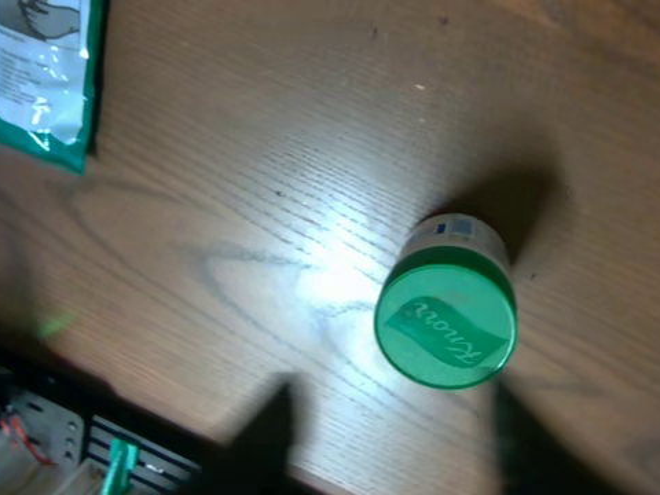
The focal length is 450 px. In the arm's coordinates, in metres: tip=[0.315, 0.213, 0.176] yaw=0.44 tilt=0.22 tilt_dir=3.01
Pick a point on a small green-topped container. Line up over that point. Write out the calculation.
Small green-topped container: at (446, 315)
Going straight down, the gripper lands at: (435, 236)
Offset right in the image ≈ 0.007 m
Offset up in the image ≈ -0.029 m
Image right, in the arm's axes = (cos(yaw), sin(yaw)) = (cos(0.44), sin(0.44)) = (0.905, 0.426)
Image up, in the arm's axes = (-sin(yaw), cos(yaw)) = (-0.426, 0.905)
Move = offset right * image right + offset up * image up = 0.007 * (0.905, 0.426) + (-0.029) * (-0.426, 0.905) = (0.019, -0.023) m
New position = tip + move = (0.315, 0.213) + (0.019, -0.023) = (0.334, 0.190) m
Distance to move = sqrt(0.019^2 + (-0.023)^2) = 0.030 m
Lined up to begin with (within 0.02 m)? 0.030 >= 0.02, so no
